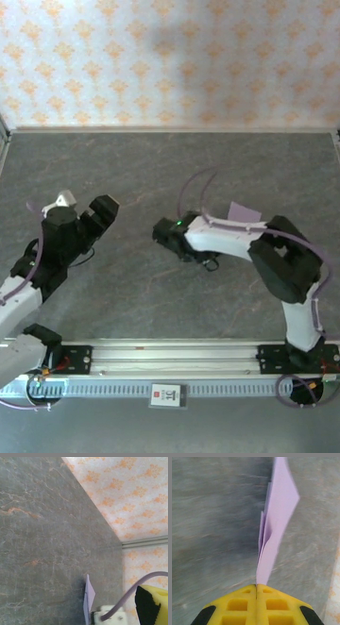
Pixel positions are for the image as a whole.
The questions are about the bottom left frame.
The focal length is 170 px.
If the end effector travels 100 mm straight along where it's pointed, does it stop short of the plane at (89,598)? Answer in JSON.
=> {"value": true}
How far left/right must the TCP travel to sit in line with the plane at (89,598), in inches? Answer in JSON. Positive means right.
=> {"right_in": 2.8}
